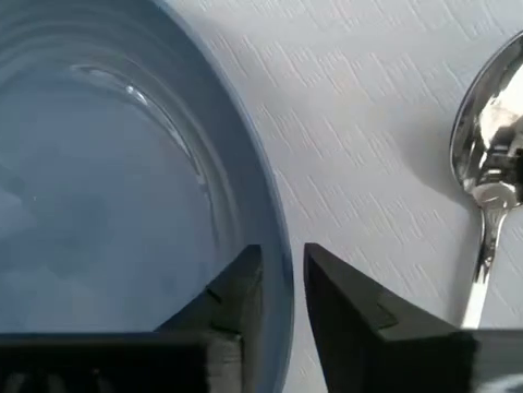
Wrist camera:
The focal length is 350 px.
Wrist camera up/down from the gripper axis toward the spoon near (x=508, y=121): Up
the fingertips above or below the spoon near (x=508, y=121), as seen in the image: Below
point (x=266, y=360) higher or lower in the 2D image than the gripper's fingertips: Lower
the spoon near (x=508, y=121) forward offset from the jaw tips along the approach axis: 1 centimeter
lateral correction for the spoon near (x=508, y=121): Right
